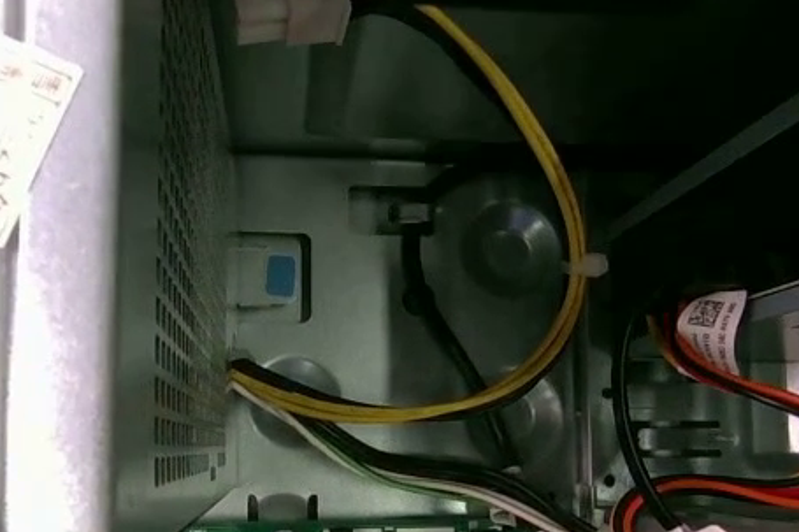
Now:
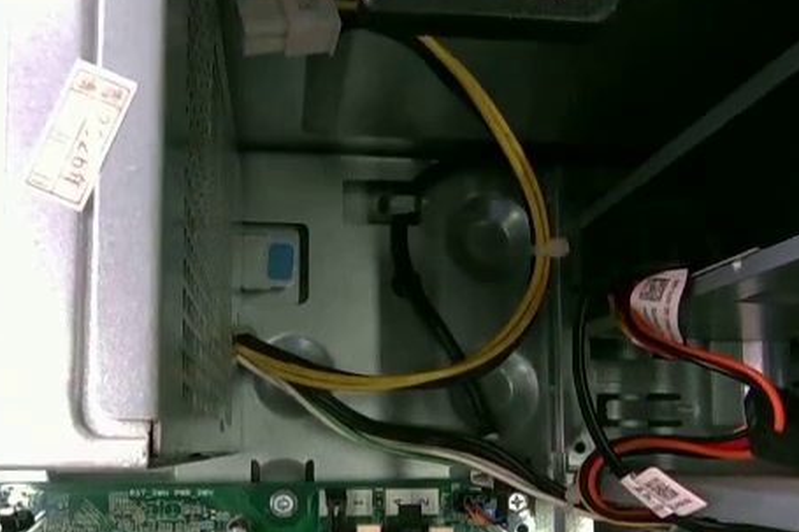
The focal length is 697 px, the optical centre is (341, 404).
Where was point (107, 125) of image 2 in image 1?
[40, 126]
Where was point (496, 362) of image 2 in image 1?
[521, 392]
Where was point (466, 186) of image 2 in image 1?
[484, 193]
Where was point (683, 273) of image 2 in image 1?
[742, 295]
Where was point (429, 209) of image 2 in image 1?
[443, 218]
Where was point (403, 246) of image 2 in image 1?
[414, 259]
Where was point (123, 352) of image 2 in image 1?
[61, 445]
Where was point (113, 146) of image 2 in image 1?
[48, 156]
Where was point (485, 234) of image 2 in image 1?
[505, 245]
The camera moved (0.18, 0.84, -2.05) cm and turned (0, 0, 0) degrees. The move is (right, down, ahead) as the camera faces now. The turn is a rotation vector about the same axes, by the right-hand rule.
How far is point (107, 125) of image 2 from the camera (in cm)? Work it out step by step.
Match in image 1: (40, 126)
Lens distortion: small
Without the rotation = (40, 126) rotated by (0, 0, 0) degrees = (40, 126)
Shift in x = 40 - 107 = -67 px
Pixels from centre = 40 - 341 = -301 px
Depth = (focal length * move right - pixels from centre * move ahead) / shift = (697 * 0.18 - (-301) * (-2.05)) / (-67) = (125.46 - 617.05) / (-67) = -491.59 / (-67) = 7.3 cm
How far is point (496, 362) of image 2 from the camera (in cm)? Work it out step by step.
Match in image 1: (521, 392)
Lens distortion: small
Without the rotation = (521, 392) rotated by (0, 0, 0) degrees = (521, 392)
Shift in y = 392 - 362 = 30 px
Pixels from centre = 392 - 404 = -12 px
Depth = (focal length * move down - pixels from centre * move ahead) / shift = (697 * 0.84 - (-12) * (-2.05)) / 30 = (585.48 - 24.6) / 30 = 560.88 / 30 = 18.7 cm
